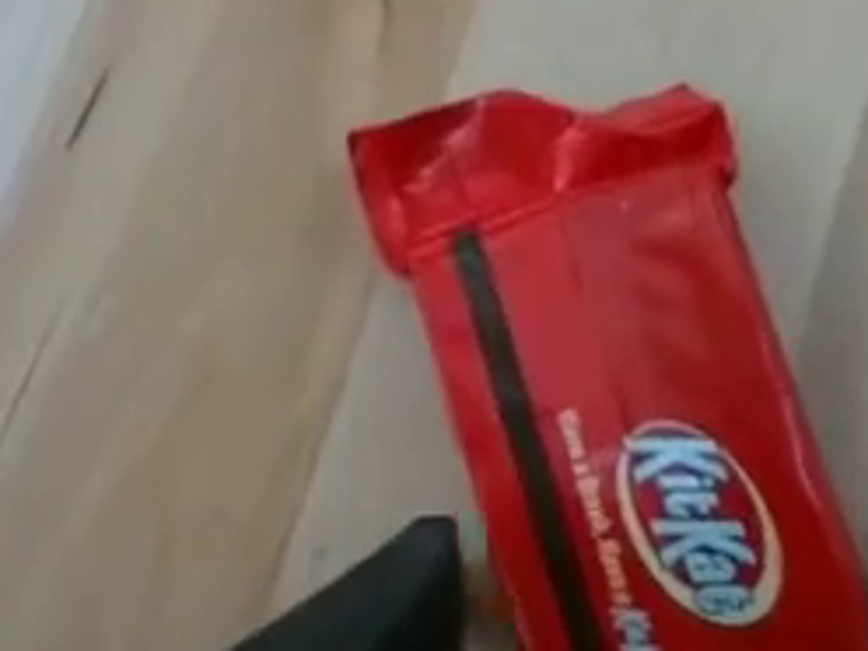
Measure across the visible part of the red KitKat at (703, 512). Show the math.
True size ≈ 3.0 cm
Edges: (502, 576), (823, 474)
Apparent size = √((823 − 502)² + (576 − 474)²) = 337 px
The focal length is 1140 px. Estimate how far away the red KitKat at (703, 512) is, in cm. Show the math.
Distance from the camera = focal length × true size ÷ apparent size = 1140 × 3.0 ÷ 337 = 10.1 cm
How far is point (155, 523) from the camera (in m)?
0.116
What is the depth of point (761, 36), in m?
0.121
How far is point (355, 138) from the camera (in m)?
0.112
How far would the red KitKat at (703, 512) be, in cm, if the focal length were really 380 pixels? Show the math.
Distance from the camera = focal length × true size ÷ apparent size = 380 × 3.0 ÷ 337 = 3.4 cm
